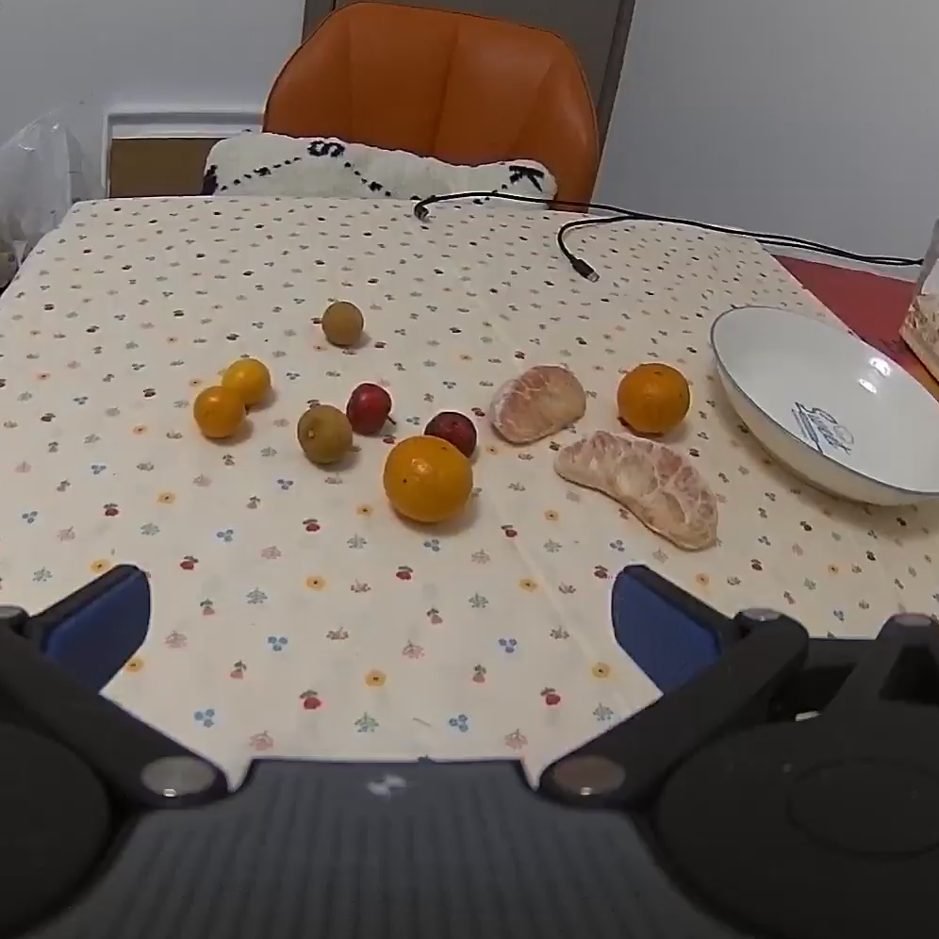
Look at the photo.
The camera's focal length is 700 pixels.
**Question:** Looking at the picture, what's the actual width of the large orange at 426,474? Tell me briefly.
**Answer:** The large orange at 426,474: about 4 centimetres.

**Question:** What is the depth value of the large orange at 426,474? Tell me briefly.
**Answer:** About 30 centimetres.

